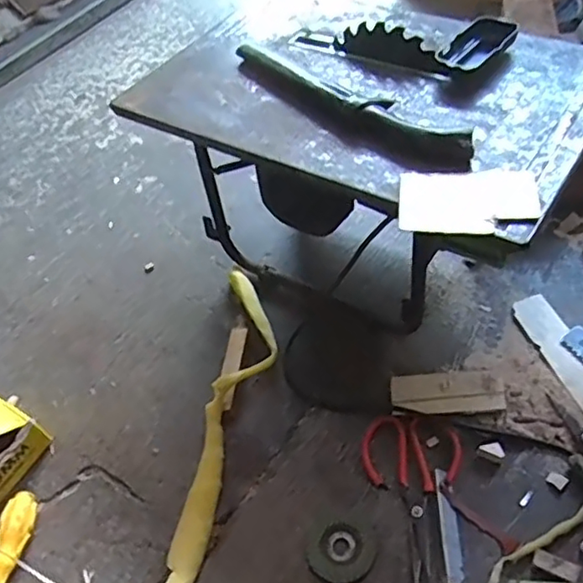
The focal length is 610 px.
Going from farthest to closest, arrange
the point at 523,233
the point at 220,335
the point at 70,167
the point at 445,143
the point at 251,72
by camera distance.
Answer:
the point at 70,167 > the point at 220,335 > the point at 251,72 > the point at 445,143 > the point at 523,233

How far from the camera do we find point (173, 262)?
869 millimetres

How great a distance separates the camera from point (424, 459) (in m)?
0.635

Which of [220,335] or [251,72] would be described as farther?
[220,335]

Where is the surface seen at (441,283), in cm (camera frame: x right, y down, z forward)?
(19.6, -1.1, 78.7)

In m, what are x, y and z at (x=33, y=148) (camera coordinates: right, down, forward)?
(-0.442, -0.245, 1.077)

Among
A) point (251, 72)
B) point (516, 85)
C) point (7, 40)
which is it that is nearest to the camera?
point (516, 85)

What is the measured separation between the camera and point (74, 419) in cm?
73.2

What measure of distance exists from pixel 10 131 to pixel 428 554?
997 mm

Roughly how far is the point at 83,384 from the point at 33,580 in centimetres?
22.9

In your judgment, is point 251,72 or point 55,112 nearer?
point 251,72

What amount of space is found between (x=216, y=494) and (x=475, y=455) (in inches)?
10.74

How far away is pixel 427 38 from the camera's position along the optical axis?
72.1cm

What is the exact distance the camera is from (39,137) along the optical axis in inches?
43.20

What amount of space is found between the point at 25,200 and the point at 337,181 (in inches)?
24.47

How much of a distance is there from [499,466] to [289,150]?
38.8cm

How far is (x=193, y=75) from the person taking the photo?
71.7 centimetres

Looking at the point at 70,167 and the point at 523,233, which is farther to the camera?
the point at 70,167

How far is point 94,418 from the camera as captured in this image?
0.730 meters

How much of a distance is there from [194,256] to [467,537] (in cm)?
51.0

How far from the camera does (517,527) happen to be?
0.589 m

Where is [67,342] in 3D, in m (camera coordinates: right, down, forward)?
(-0.290, 0.067, 0.808)

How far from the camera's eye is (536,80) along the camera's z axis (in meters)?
0.635
